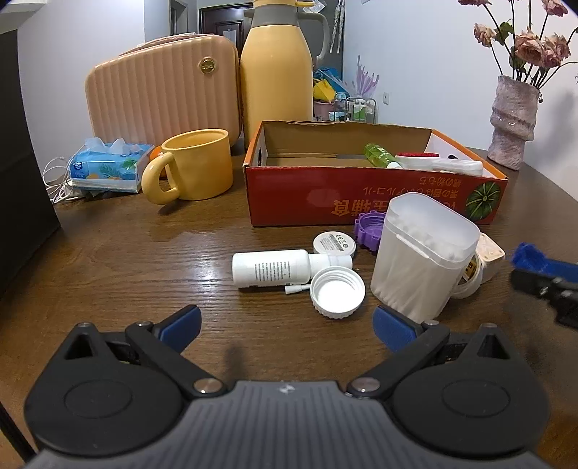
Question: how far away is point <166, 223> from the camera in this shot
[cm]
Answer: It's 30.3cm away.

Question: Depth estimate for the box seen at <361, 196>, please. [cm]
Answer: It's roughly 26.6cm from the lens.

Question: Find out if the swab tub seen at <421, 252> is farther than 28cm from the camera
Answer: No.

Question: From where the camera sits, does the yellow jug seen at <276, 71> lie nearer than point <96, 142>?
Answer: No.

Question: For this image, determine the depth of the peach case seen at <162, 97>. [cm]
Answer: 38.9cm.

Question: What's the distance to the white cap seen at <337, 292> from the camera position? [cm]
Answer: Roughly 19.5cm from the viewpoint.

